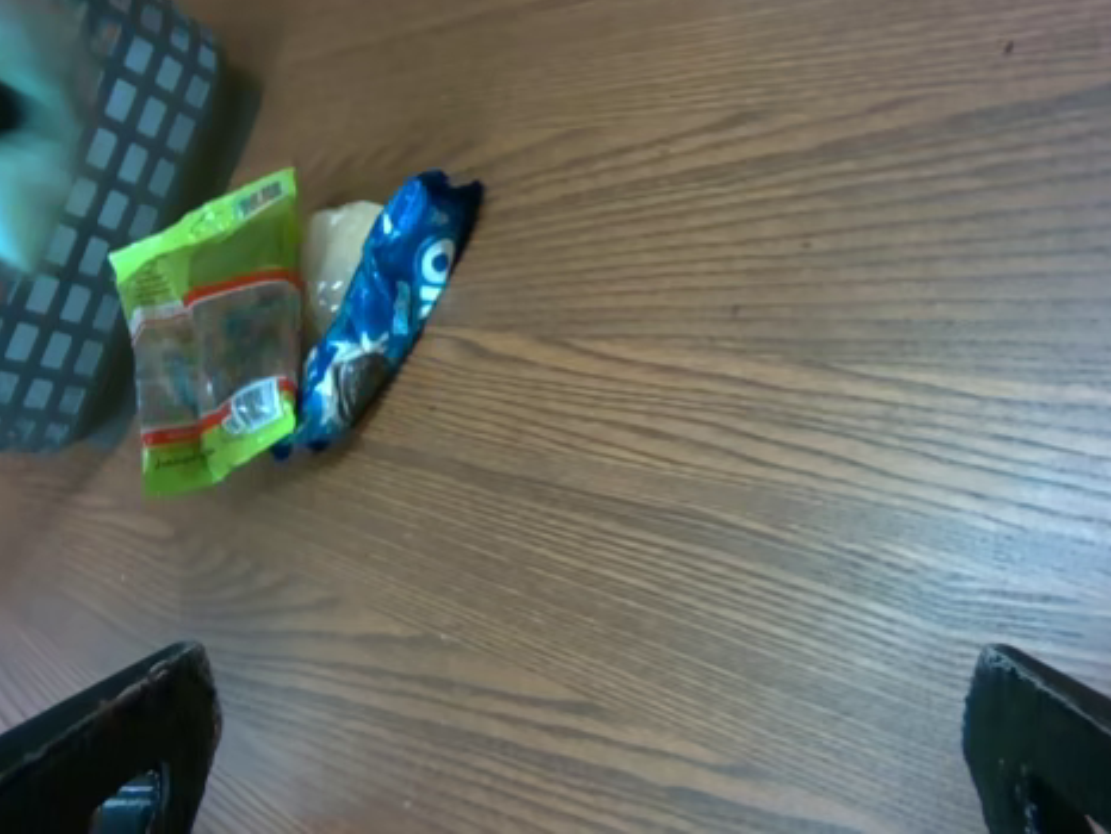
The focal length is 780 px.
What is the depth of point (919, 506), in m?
0.29
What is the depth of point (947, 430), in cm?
29.0
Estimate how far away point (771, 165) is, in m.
0.36
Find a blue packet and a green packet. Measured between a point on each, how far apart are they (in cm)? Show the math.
Blue packet: pixel (420, 229), depth ≈ 42.9 cm
Green packet: pixel (208, 284), depth ≈ 46.4 cm
Difference across the image ≈ 13.8 cm
Depth difference = 46.4 - 42.9 = 3.5 cm
Distance = sqrt(difference across the image^2 + depth difference^2) = sqrt(13.8^2 + 3.5^2) = 14.2 cm
